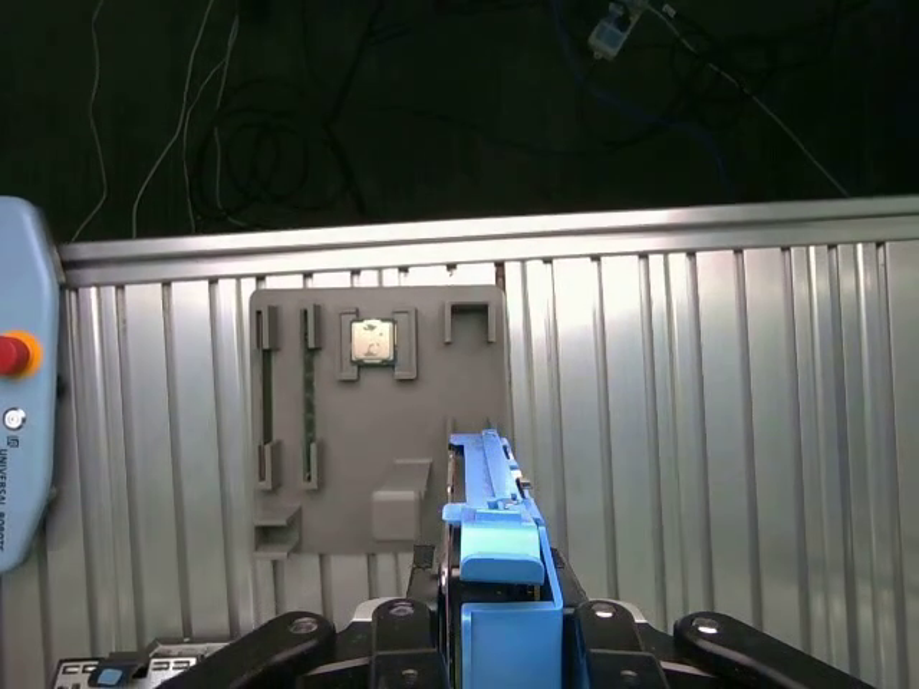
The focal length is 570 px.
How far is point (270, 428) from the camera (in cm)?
46.2
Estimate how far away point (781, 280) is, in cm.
47.1
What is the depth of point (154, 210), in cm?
133.1
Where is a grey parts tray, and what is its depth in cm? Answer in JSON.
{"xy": [368, 373], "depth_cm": 46.4}
